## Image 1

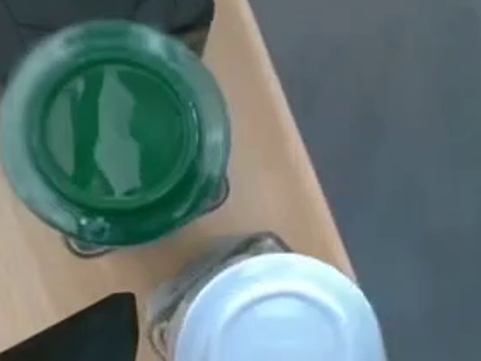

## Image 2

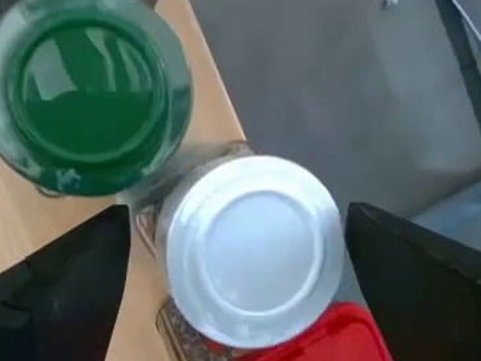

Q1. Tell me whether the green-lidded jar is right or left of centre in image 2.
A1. left

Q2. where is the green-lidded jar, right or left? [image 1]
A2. left

